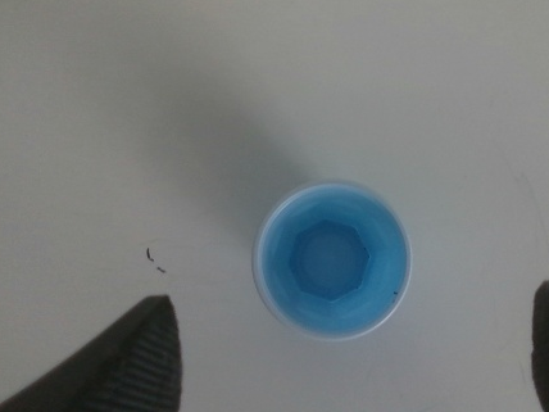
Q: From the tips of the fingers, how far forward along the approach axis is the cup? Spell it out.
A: eight inches
